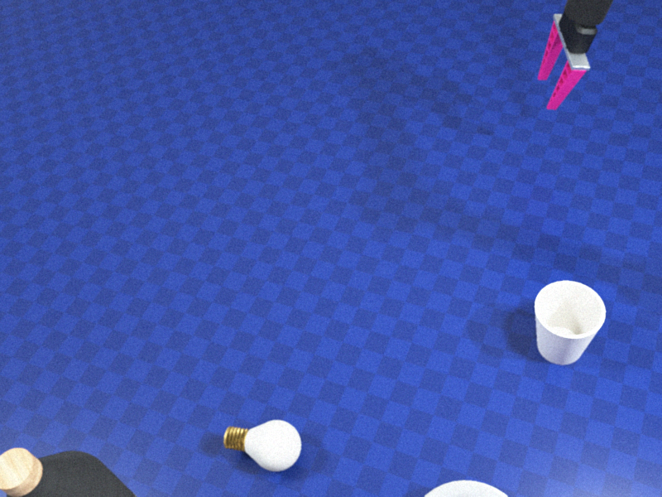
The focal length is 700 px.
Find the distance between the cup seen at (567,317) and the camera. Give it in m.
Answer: ~0.845m
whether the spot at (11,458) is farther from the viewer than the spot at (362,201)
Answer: no
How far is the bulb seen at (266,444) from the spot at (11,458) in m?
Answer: ~0.309m
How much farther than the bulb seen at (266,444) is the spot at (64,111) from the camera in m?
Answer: ~0.485m
